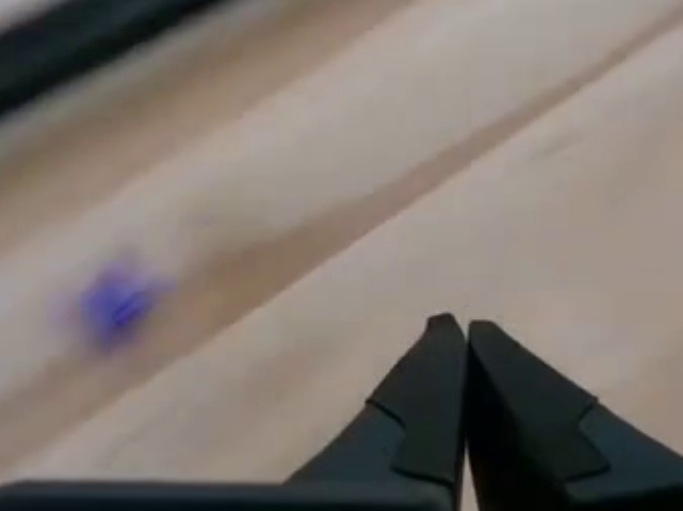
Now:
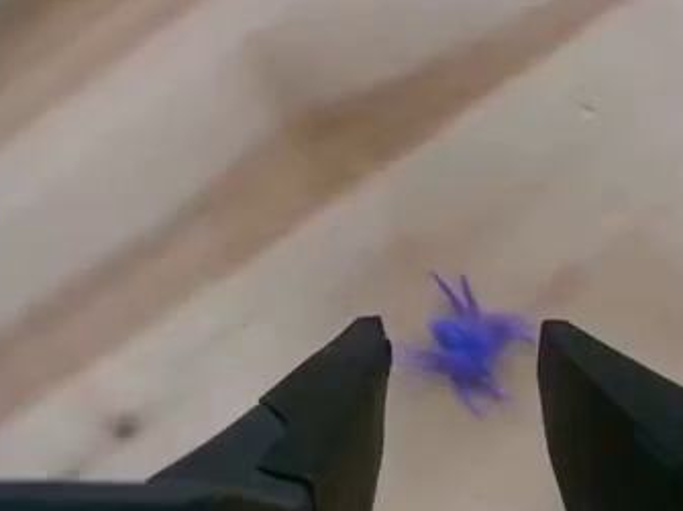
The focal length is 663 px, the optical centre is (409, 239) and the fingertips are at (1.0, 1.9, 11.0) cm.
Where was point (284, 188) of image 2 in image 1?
[195, 315]
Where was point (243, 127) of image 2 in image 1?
[176, 263]
